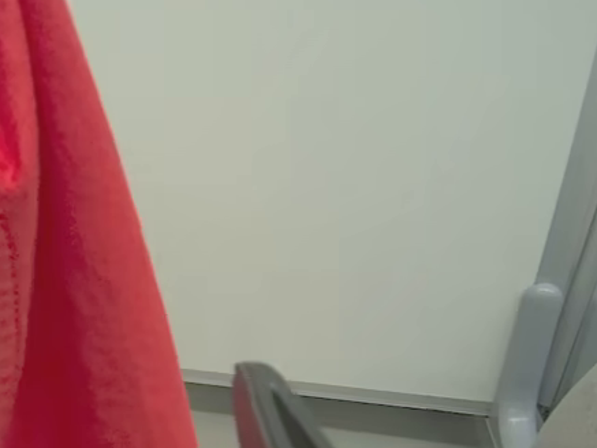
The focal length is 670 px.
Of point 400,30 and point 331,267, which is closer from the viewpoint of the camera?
point 400,30

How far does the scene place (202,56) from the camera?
741 millimetres

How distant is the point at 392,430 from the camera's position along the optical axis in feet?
3.010

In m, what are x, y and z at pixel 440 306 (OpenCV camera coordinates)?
(0.151, 0.096, 0.829)

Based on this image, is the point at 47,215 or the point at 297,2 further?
the point at 297,2

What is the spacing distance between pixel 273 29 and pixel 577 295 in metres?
0.421

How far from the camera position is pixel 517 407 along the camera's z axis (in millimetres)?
842

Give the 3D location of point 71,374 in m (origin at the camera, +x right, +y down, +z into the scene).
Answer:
(-0.041, 0.028, 0.119)

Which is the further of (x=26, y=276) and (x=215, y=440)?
(x=215, y=440)

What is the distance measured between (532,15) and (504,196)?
0.557 feet

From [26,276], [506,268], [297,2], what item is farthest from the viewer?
[506,268]

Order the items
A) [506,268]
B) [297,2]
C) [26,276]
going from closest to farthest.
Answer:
[26,276] → [297,2] → [506,268]

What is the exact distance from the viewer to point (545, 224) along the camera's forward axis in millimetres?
796

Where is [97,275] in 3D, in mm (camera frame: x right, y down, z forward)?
(-36, 9, 120)

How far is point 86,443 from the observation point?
0.119 meters

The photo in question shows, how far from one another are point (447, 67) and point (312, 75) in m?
0.124

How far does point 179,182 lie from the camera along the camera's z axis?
0.786 m

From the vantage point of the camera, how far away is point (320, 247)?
0.809 m

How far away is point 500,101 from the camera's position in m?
0.755

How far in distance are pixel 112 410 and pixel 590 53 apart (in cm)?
70.8

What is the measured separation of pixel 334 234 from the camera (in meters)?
0.804

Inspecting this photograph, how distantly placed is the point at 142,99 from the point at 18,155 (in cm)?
66.8
